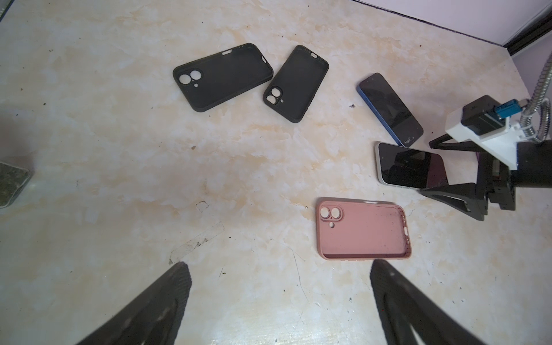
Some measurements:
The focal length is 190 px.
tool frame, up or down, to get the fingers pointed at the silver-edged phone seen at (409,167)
You'd move down.
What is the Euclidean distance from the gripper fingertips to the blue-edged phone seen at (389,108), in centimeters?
It's 38 centimeters.
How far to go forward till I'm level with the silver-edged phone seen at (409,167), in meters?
Close to 0.24 meters.
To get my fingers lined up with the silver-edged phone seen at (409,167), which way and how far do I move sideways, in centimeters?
That's 23 centimeters to the right.
